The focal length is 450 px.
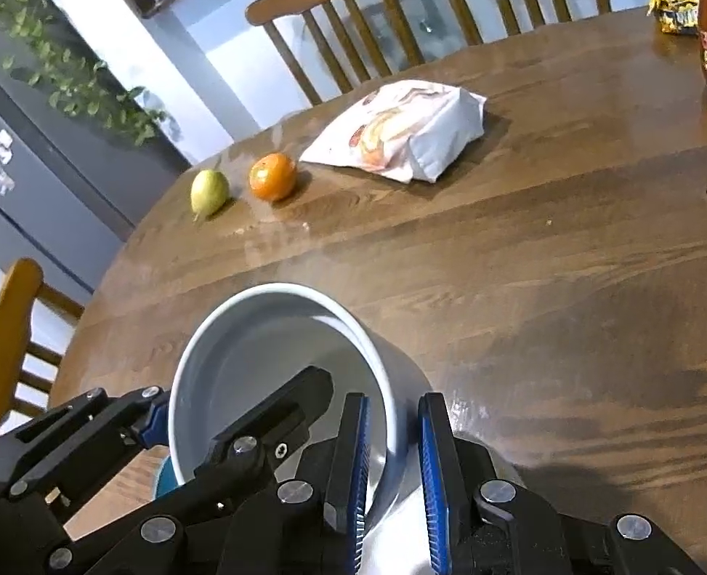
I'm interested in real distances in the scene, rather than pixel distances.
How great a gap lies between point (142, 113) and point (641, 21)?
1.500m

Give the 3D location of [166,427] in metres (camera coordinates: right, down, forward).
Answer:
(-0.066, 0.048, 0.143)

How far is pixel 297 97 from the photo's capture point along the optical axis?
5.052ft

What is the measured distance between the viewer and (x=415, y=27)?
126.8 centimetres

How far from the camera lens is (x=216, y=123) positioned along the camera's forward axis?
1.465 meters

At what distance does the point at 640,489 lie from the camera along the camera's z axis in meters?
0.193

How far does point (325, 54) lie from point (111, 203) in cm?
82.8

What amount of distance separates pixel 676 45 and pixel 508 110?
24.4 cm

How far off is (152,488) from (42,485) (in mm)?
318

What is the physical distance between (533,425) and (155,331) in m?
0.455

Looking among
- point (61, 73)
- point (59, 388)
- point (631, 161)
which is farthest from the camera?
point (61, 73)

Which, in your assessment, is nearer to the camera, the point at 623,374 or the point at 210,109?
the point at 623,374

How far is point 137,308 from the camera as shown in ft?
1.931

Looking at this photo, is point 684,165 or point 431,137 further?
point 431,137

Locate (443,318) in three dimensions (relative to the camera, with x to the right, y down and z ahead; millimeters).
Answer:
(67, 23, 330)

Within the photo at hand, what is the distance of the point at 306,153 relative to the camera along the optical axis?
56.1 cm

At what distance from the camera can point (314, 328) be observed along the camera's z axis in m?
0.150

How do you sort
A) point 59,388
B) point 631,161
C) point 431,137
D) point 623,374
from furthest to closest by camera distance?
point 59,388 > point 431,137 > point 631,161 > point 623,374

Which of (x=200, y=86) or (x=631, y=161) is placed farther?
(x=200, y=86)

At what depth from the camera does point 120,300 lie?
638 mm

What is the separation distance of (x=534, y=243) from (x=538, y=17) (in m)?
0.866

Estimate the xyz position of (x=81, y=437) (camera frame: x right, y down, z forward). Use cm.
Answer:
(-9.2, 4.9, 12.4)

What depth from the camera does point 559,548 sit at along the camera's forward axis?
0.059 m
